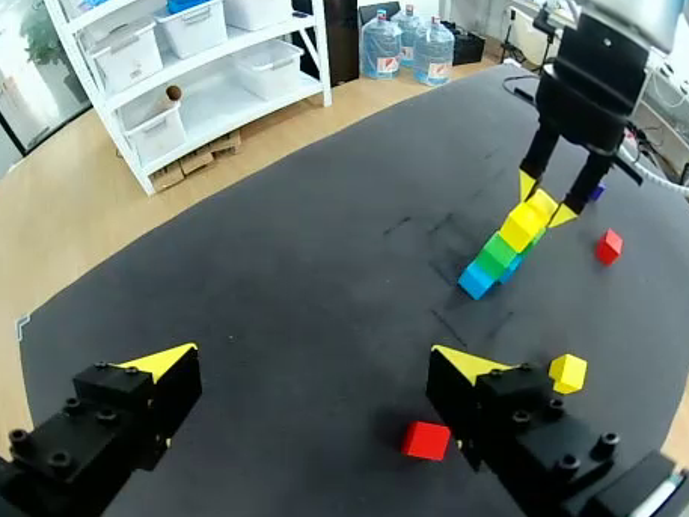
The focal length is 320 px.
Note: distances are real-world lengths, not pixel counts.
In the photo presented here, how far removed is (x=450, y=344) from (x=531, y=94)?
23.44 inches

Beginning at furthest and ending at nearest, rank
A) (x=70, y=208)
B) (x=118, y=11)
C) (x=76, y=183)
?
1. (x=76, y=183)
2. (x=70, y=208)
3. (x=118, y=11)

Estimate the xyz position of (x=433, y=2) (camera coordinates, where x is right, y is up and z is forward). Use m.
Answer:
(0.816, 2.096, 1.931)

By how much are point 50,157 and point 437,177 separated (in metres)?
2.749

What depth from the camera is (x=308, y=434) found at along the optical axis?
24.9cm

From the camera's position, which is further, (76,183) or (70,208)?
(76,183)

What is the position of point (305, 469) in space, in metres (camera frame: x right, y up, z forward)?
(-0.029, -0.185, 0.232)

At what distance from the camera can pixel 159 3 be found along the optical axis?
0.976m

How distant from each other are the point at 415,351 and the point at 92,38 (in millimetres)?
1788

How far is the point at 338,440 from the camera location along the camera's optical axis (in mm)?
247

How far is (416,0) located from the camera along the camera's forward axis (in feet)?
6.068

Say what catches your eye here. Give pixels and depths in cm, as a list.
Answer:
- loose yellow cube (569, 374): 23.7 cm
- red cube (427, 439): 22.1 cm

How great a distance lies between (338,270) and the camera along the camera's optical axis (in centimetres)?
33.4

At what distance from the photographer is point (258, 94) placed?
4.759 feet

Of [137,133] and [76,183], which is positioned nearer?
[137,133]

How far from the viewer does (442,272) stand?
0.332 meters

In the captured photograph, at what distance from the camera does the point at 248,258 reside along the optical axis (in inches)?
13.40

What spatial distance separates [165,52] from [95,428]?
5.051ft
